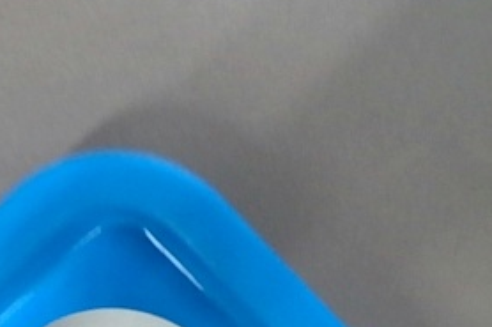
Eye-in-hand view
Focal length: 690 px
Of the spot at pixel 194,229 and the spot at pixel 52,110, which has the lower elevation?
spot at pixel 52,110
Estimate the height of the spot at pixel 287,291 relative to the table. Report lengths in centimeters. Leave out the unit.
3.4
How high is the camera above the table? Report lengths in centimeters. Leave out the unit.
19.9
